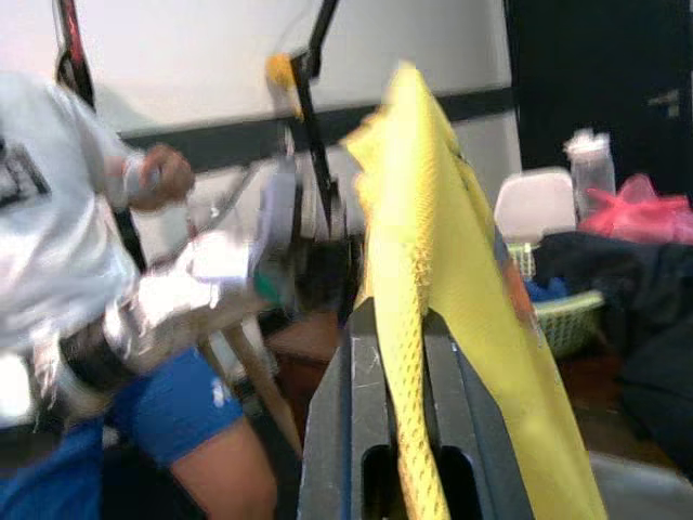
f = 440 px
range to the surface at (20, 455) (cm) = 30.5
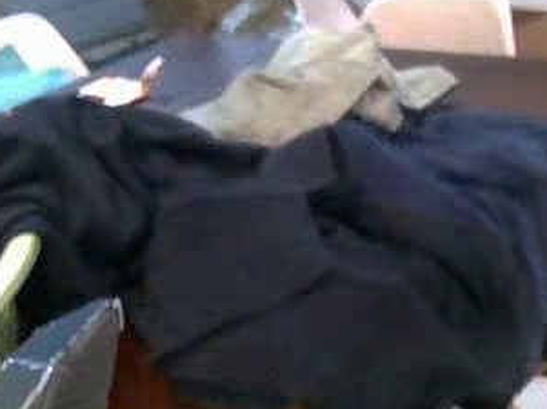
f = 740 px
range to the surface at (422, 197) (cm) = 45.9
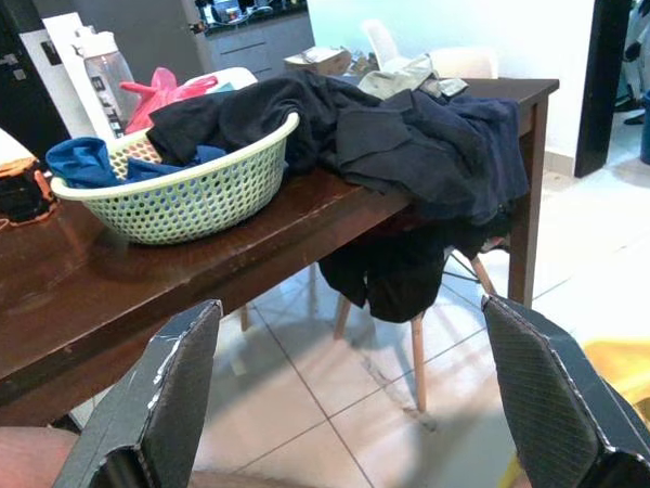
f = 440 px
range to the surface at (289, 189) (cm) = 58.2
